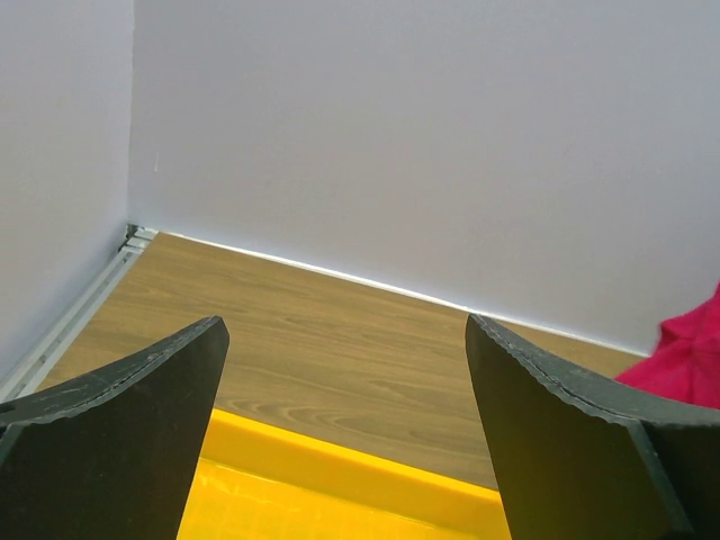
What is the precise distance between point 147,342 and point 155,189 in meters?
0.291

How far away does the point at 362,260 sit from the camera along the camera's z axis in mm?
789

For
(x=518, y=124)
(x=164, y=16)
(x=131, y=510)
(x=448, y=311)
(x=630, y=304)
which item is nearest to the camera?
(x=131, y=510)

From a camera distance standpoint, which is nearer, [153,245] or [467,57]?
[467,57]

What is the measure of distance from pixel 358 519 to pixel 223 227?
0.506 meters

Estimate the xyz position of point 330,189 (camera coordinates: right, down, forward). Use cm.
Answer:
(-5.3, -14.1, 71.5)

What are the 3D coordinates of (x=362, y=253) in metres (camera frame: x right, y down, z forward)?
(0.000, -0.041, 0.782)

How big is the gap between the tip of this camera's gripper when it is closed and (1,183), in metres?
0.429

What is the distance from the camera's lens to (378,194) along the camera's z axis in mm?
723

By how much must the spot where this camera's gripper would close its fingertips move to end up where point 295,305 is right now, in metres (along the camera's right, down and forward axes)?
(-0.098, 0.028, 0.529)

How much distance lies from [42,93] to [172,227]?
0.326 meters

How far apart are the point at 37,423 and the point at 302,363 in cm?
52.6

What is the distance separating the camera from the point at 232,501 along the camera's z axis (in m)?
0.407

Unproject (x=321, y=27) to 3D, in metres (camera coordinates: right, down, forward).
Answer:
(-0.057, -0.337, 0.591)

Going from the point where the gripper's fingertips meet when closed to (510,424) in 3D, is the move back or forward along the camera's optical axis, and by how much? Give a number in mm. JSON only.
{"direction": "back", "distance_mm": 39}

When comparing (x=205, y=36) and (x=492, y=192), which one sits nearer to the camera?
(x=205, y=36)

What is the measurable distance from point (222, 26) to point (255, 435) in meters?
0.524

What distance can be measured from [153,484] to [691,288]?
102.0cm

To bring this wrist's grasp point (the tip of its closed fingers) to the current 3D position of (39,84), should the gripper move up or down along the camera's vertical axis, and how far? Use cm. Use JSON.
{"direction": "up", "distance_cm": 20.2}

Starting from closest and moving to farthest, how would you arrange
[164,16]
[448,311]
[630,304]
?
[164,16] → [448,311] → [630,304]

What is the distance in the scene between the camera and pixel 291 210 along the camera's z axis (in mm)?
733

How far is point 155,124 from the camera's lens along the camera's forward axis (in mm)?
650

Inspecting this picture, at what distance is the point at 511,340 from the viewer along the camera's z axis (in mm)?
116

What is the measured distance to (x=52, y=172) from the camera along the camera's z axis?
1.573ft

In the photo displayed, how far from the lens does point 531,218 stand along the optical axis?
2.481 ft

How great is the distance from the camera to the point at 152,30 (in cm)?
58.5

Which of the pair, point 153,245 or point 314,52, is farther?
point 153,245
